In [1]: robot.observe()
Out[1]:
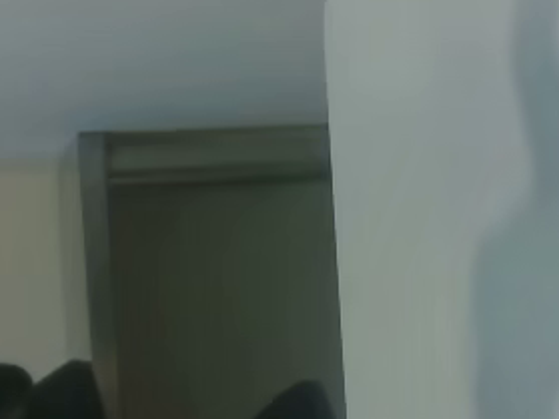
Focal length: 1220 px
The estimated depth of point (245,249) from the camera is 41.0 in.
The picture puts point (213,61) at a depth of 32.4 in.
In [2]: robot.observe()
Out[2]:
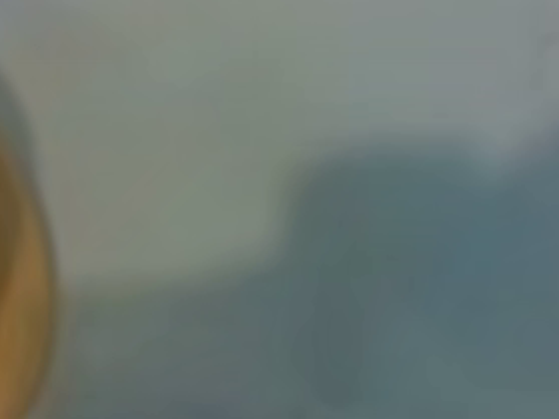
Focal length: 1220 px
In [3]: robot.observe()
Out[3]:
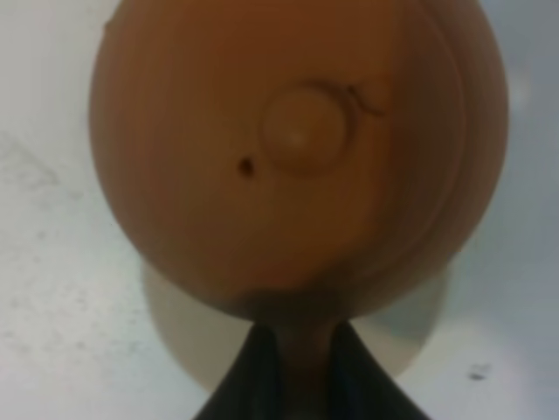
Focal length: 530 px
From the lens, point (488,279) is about 7.8 in away.
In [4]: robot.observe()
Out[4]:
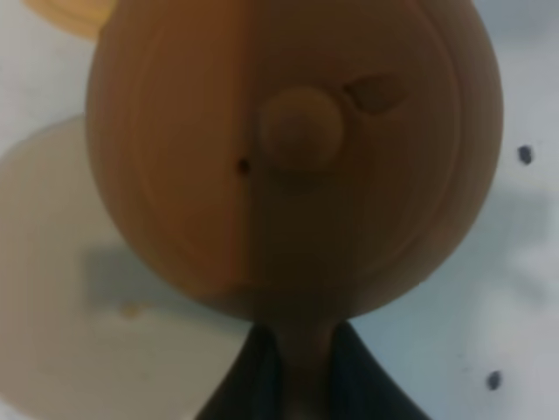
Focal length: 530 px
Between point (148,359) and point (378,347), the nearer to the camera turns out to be point (148,359).
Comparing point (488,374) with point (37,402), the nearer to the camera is point (37,402).
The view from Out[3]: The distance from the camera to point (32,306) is 7.6 in.
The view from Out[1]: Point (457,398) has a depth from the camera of 23.2 in.
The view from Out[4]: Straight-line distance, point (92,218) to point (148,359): 2.1 in.
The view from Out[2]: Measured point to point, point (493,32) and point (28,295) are 2.9 in apart.
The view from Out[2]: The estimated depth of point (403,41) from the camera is 6.6 in.
